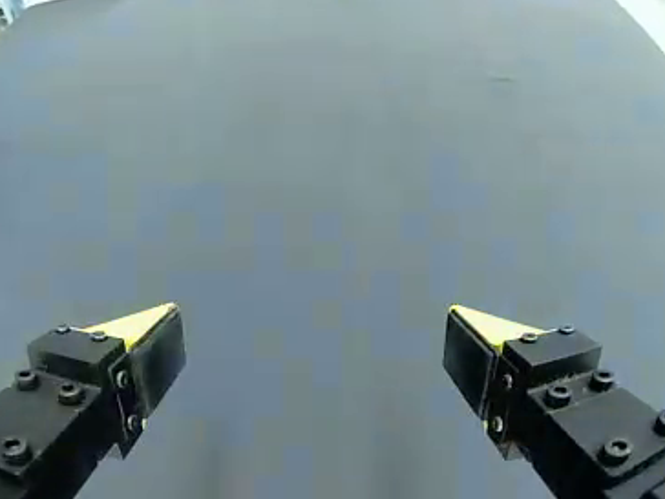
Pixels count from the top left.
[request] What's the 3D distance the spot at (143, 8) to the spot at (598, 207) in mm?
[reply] 648 millimetres
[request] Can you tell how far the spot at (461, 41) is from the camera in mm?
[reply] 418 millimetres
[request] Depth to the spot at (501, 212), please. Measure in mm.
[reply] 298 millimetres
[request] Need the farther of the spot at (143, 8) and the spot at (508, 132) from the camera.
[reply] The spot at (143, 8)
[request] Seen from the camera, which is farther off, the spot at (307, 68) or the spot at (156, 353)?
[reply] The spot at (307, 68)
